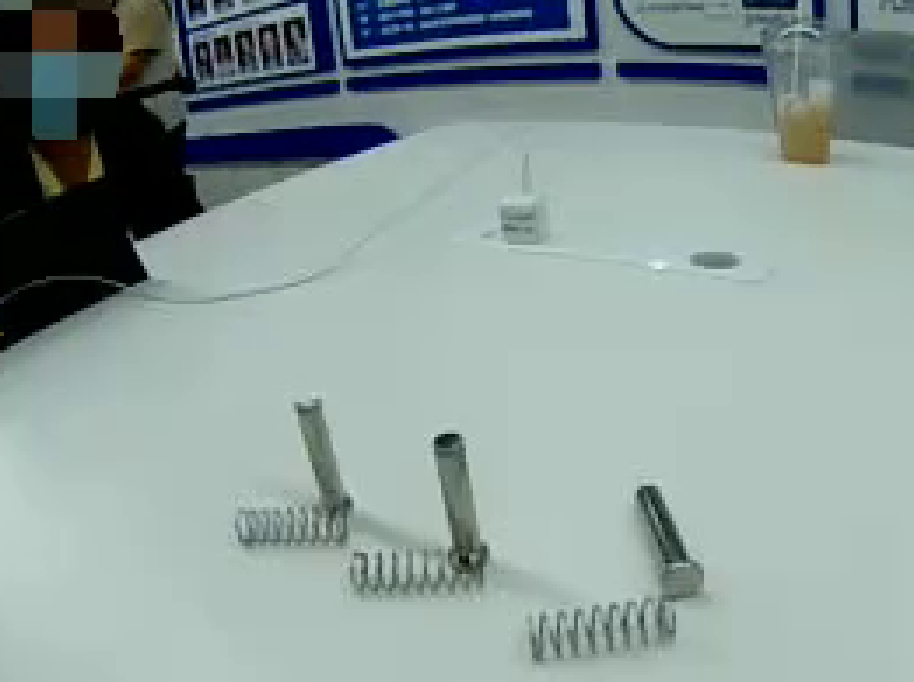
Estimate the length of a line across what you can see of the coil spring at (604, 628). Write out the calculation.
True span ≈ 5.2 cm
Opposite edges: (528, 638), (674, 620)
Span in pixels = √((674 - 528)² + (638 - 620)²) = 147 px
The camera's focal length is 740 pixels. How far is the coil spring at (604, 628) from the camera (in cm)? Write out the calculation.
Distance from the camera = focal length × true span / span in pixels = 740 × 5.2 / 147 = 26.2 cm
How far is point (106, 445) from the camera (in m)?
0.401
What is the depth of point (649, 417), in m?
0.377
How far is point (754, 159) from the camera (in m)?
0.890
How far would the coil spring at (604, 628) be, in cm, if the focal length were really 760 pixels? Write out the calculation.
Distance from the camera = focal length × true span / span in pixels = 760 × 5.2 / 147 = 26.9 cm
